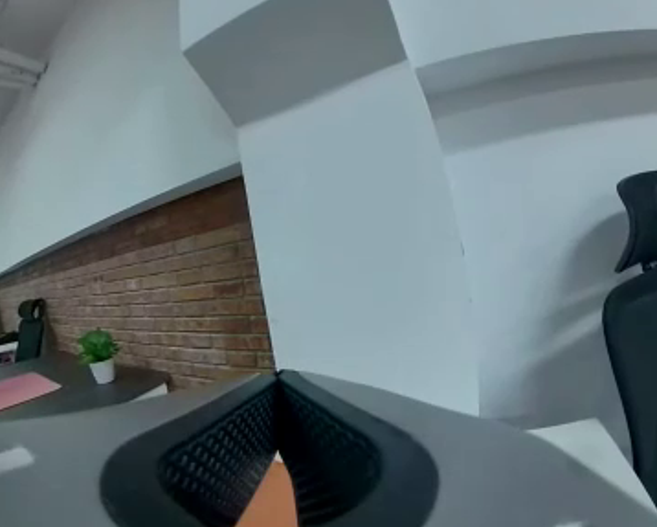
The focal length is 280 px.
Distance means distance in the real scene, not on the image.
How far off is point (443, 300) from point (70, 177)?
1.618 meters

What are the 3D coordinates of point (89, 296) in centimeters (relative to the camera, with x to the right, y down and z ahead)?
(-132.8, 21.7, 121.6)

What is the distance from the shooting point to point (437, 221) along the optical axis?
19.09 inches

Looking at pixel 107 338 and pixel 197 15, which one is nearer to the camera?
pixel 197 15

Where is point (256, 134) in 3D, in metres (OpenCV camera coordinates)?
(-0.161, -0.296, 0.579)

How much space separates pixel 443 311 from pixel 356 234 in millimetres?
212

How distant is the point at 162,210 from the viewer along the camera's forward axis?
37.53 inches

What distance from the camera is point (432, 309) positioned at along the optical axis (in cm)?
50.2

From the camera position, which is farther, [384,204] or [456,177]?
[456,177]

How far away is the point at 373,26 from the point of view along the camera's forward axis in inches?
16.29

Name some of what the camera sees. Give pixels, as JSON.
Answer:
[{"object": "box", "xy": [270, 509]}]

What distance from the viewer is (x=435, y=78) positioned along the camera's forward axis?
52.5 centimetres

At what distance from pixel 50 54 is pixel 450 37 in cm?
266.1

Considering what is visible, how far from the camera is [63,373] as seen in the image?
3.354 feet

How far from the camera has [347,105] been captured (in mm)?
508

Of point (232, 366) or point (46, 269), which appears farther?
point (46, 269)

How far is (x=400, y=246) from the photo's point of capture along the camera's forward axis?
1.669 ft

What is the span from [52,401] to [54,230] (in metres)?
0.911
